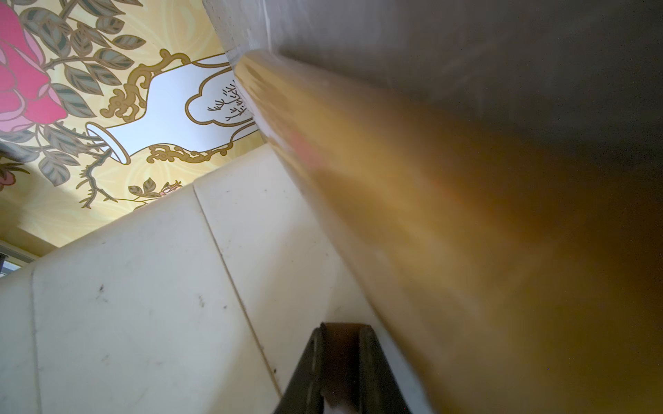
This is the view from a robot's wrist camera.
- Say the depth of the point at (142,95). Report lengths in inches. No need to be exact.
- That's 13 inches.
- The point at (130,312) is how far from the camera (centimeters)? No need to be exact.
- Maybe 10 centimeters.
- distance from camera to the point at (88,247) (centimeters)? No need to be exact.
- I'd say 12 centimeters.
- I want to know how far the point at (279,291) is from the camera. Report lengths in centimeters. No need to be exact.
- About 10 centimeters.
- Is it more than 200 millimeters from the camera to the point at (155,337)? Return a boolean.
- False
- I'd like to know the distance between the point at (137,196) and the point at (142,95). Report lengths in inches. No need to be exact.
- About 7 inches apart.
